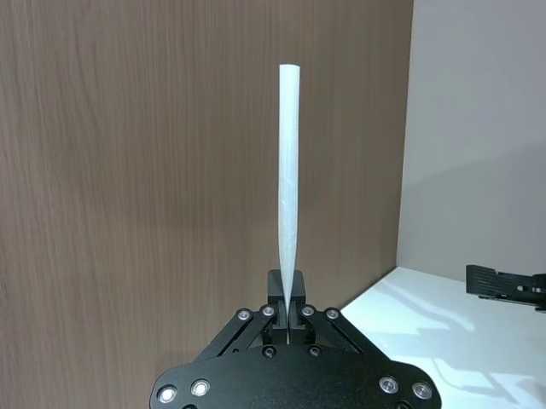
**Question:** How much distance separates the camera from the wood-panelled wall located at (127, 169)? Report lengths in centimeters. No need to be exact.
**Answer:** 27

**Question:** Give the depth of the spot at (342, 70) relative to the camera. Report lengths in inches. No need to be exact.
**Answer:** 21

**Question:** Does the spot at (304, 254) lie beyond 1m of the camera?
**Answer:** No.

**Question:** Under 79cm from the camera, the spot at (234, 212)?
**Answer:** Yes.

